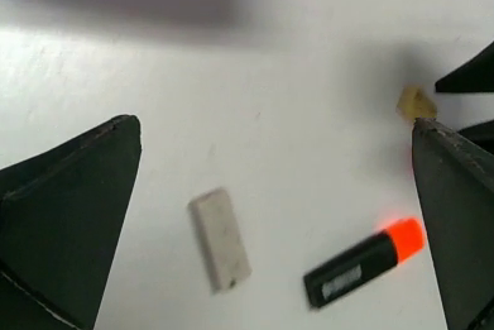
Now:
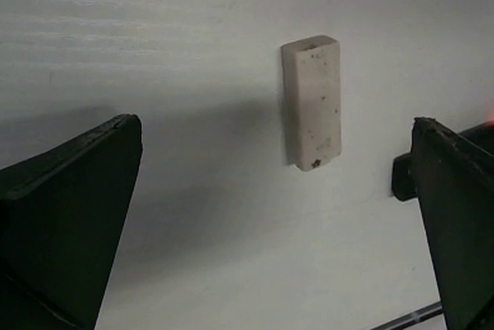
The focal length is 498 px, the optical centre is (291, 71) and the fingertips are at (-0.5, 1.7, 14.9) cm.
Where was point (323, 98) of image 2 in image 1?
[225, 231]
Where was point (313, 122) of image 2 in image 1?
[222, 250]
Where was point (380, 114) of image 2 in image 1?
[279, 240]
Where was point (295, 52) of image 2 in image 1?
[197, 203]
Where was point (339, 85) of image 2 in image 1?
[235, 222]
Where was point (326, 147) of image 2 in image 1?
[237, 269]
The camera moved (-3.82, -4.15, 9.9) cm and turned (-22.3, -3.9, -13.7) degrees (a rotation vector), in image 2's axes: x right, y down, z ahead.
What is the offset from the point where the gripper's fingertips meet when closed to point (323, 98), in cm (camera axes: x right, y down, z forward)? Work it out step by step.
Same point in image 1: (225, 231)
Lens distortion: small
Corrected for the turn = (225, 231) rotated by (22.3, 3.9, 13.7) degrees = (250, 18)
Disparity in y = 18 − 98 = -80 px
Pixels from centre = 18 − 71 = -53 px
Depth = (focal length × move down − pixels from centre × move ahead) / disparity = (498 × (-4.15) − (-53) × 9.9) / (-80) = (-2066.7 − (-524.7)) / (-80) = -1542 / (-80) = 19.3 cm
Right of the camera = (x − centre x) × depth / focal length = (323 − 291) × 19.3 / 498 = 1.2 cm
Down from the camera = (y − centre y) × depth / focal length = (98 − 71) × 19.3 / 498 = 1.0 cm
From the fingertips = (right, down, depth) − fingertips = (1.2, 1.0, 19.3) − (-0.5, 1.7, 14.9) = (1.7, -0.7, 4.4) cm
Would closing now pinch that exact spot? no
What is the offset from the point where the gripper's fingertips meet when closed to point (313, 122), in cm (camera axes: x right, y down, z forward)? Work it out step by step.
Same point in image 1: (222, 250)
Lens distortion: small
Corrected for the turn = (222, 250) rotated by (22.3, 3.9, 13.7) degrees = (244, 34)
Disparity in y = 34 − 122 = -88 px
Pixels from centre = 34 − 71 = -37 px
Depth = (focal length × move down − pixels from centre × move ahead) / disparity = (498 × (-4.15) − (-37) × 9.9) / (-88) = (-2066.7 − (-366.3)) / (-88) = -1700.4 / (-88) = 19.3 cm
Right of the camera = (x − centre x) × depth / focal length = (313 − 291) × 19.3 / 498 = 0.9 cm
Down from the camera = (y − centre y) × depth / focal length = (122 − 71) × 19.3 / 498 = 2.0 cm
From the fingertips = (right, down, depth) − fingertips = (0.9, 2.0, 19.3) − (-0.5, 1.7, 14.9) = (1.4, 0.3, 4.4) cm
Would closing now pinch that exact spot? no
